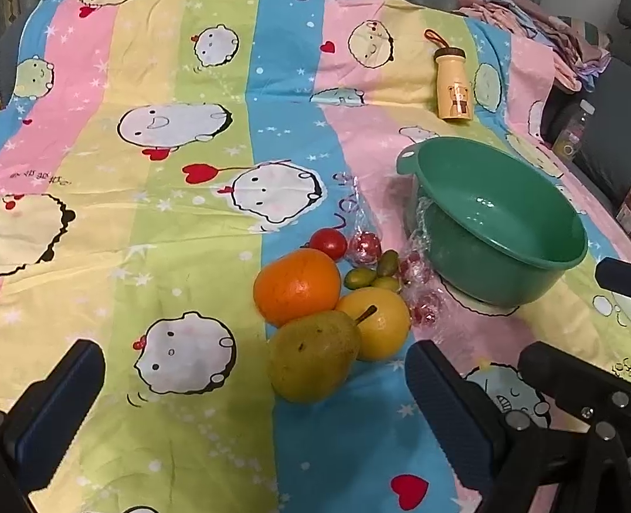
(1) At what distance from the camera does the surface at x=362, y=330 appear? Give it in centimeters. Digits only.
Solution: 23.7
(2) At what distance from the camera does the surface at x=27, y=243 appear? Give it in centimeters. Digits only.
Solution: 26.8
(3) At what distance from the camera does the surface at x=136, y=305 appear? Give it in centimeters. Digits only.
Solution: 25.9
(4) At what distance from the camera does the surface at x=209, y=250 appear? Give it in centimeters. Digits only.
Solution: 31.2
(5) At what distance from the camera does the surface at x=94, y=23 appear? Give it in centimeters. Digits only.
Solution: 42.9
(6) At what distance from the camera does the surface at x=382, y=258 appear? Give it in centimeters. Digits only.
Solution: 32.6
